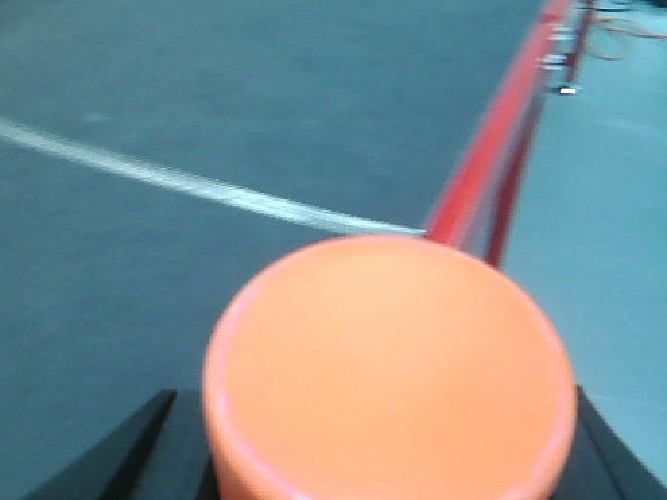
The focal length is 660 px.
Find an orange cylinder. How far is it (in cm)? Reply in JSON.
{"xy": [388, 394], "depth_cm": 8.6}
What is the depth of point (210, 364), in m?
0.088
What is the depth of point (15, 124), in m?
0.825
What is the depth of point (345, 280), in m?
0.102
